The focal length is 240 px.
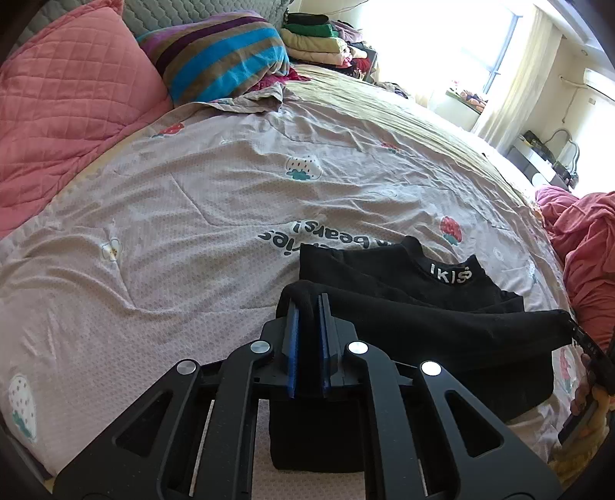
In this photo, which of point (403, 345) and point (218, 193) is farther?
point (218, 193)

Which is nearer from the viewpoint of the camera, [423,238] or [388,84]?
[423,238]

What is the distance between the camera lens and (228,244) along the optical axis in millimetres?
241

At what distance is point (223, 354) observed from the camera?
171 mm

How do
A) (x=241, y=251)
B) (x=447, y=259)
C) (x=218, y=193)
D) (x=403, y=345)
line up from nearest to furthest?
(x=403, y=345), (x=241, y=251), (x=218, y=193), (x=447, y=259)

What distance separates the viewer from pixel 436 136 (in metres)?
0.809

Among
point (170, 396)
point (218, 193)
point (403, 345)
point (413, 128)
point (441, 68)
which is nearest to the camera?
point (170, 396)

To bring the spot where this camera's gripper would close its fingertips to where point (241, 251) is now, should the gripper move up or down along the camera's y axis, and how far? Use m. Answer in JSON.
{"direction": "up", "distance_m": 0.028}

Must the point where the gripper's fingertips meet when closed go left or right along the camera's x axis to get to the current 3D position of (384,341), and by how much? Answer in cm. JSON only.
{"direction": "right", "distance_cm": 4.8}

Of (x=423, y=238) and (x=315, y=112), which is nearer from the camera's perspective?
(x=423, y=238)

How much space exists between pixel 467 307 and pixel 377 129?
0.475m

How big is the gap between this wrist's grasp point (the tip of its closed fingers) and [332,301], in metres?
0.018

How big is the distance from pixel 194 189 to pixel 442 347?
12.70 inches

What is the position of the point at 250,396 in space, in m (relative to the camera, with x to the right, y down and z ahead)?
(-0.016, 0.042, 0.055)

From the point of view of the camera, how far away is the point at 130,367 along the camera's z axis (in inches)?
5.30

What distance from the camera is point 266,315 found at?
20.6 cm

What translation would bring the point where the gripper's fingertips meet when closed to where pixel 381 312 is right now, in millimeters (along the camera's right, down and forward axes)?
(46, 7, 7)

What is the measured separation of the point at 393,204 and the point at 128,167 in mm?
421

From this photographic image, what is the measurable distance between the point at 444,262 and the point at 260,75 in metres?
0.654

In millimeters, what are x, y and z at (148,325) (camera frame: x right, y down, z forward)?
(-139, 71, 165)

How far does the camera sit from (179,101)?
43.3cm

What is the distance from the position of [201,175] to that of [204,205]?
0.206 ft

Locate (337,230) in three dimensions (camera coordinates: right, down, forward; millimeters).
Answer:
(38, -18, 297)

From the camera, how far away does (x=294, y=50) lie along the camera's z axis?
1.260m

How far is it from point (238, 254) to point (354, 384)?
0.196m

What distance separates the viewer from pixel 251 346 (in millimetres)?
75

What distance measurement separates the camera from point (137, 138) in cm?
32.7
